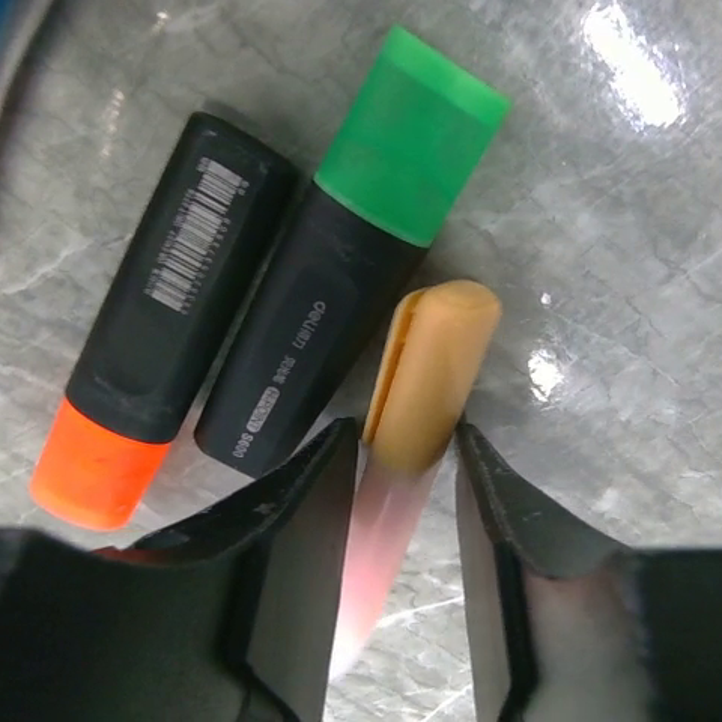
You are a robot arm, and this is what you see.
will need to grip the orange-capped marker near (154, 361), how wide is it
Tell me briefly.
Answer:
It's about 2.6 centimetres across.
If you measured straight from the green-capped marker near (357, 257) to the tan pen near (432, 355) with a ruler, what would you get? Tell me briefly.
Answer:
Close to 2.5 centimetres.
